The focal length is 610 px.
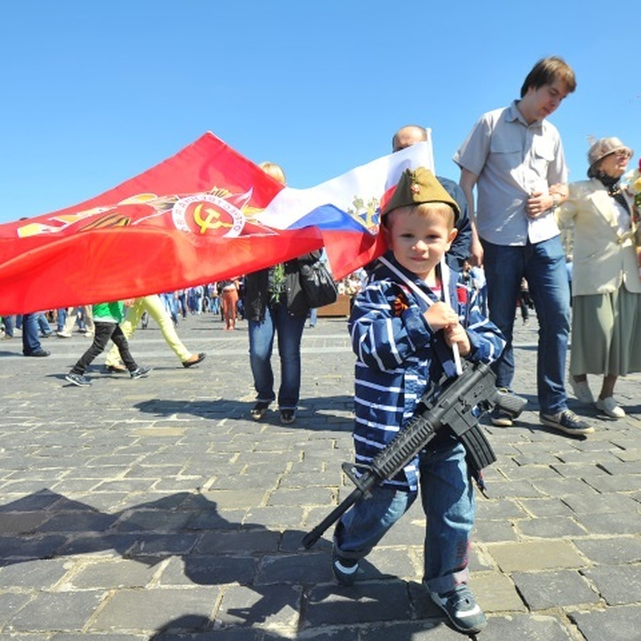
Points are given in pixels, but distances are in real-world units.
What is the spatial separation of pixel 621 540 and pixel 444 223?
1.57 m

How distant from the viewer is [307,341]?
12789 mm

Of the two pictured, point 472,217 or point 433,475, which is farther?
point 472,217

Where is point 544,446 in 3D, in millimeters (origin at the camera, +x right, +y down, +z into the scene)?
(1472, 830, 3986)

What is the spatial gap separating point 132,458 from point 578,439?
3036 millimetres

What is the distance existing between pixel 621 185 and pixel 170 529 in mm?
4226

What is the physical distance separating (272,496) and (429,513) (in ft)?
4.27

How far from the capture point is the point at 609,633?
1892mm

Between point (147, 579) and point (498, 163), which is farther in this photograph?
point (498, 163)

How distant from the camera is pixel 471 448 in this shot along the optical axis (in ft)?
6.64

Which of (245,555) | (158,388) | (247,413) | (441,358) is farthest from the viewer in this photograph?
(158,388)

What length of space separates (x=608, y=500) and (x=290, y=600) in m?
1.73

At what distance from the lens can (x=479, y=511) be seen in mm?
2920

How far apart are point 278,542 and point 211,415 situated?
2932 mm

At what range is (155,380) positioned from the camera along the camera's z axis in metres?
7.86

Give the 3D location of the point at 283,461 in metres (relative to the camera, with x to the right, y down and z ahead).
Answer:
(-0.23, 0.90, 3.89)

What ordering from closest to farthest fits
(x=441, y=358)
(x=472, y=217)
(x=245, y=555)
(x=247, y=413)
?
(x=441, y=358)
(x=245, y=555)
(x=472, y=217)
(x=247, y=413)

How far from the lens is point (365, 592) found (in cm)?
221

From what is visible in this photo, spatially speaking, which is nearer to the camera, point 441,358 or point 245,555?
point 441,358

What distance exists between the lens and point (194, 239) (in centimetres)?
241

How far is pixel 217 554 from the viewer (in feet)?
8.45

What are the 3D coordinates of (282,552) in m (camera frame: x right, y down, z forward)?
(-0.16, 0.98, 2.57)

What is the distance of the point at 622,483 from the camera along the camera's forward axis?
3.24 metres
